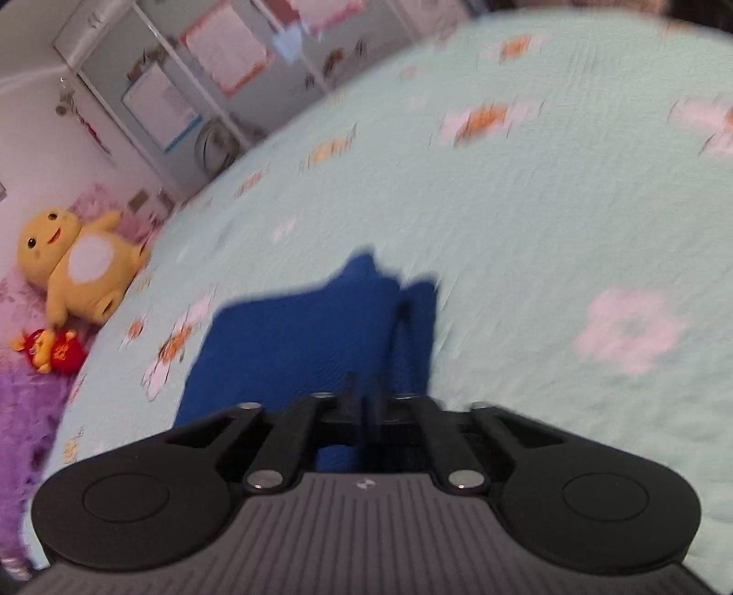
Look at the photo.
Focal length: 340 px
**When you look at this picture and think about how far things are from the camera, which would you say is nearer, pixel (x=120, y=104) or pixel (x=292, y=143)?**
Pixel (x=292, y=143).

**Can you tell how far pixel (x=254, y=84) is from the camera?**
1850 millimeters.

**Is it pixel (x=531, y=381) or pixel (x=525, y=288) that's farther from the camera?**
Pixel (x=525, y=288).

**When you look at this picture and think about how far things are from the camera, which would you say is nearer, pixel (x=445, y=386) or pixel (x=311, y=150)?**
Pixel (x=445, y=386).

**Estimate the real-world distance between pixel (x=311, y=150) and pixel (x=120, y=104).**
2289 millimeters.

